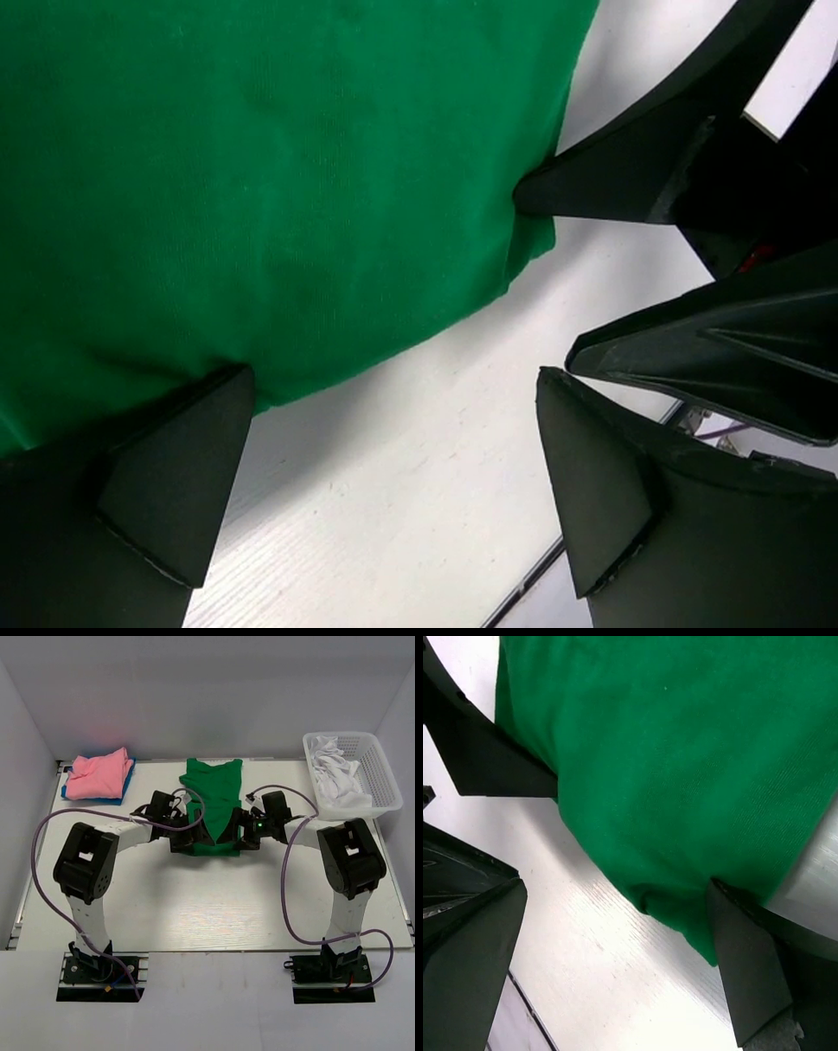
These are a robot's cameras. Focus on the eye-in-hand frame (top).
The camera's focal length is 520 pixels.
(1) Lateral offset direction of the green cloth at column 262, row 170 relative to the TCP: left or right?
Solution: From what I can see, left.
(2) how far forward must the claw go to be level with the green cloth at column 262, row 170
In m, please.
Solution: Something like 0.026 meters.
